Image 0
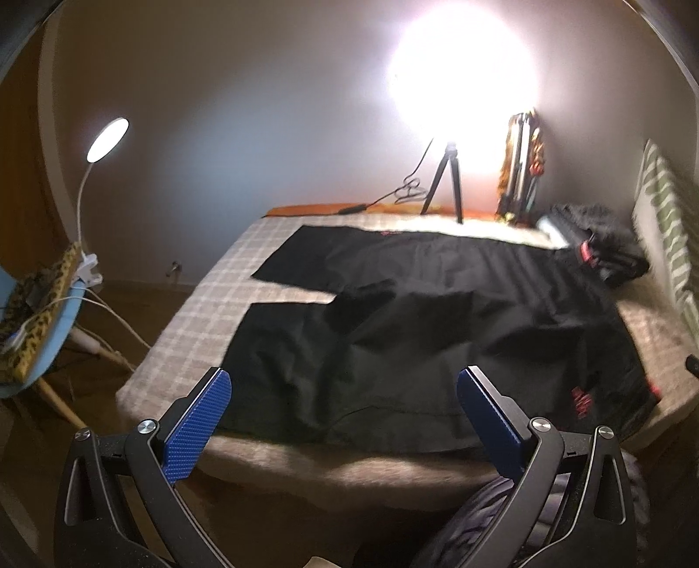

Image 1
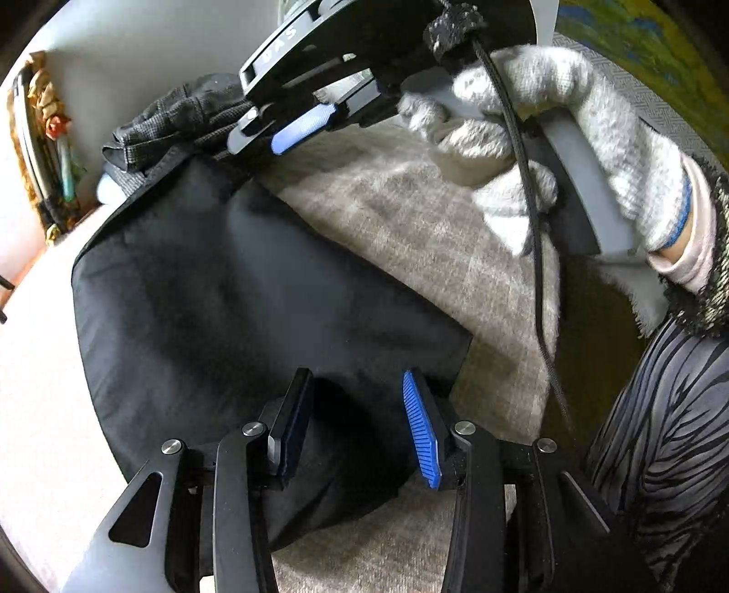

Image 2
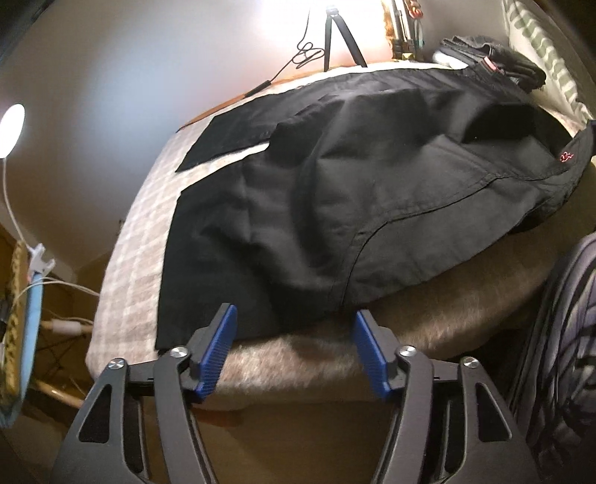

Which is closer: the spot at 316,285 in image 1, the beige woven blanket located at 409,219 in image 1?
The spot at 316,285 in image 1
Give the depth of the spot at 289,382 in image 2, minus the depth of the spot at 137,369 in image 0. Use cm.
-18.6 cm
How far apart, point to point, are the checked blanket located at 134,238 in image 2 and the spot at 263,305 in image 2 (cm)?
23.2 cm
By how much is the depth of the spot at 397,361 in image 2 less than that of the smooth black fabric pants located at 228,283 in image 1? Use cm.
8.8 cm
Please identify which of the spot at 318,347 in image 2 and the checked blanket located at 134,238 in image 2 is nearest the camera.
The spot at 318,347 in image 2
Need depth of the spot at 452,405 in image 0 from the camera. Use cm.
23.1 cm
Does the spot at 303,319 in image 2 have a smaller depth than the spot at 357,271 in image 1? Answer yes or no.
Yes
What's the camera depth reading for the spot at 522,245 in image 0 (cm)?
47.7 cm
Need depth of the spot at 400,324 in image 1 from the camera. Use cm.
14.6 cm
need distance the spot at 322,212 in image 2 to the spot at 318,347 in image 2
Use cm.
8.1 cm
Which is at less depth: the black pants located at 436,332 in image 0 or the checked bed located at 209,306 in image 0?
The black pants
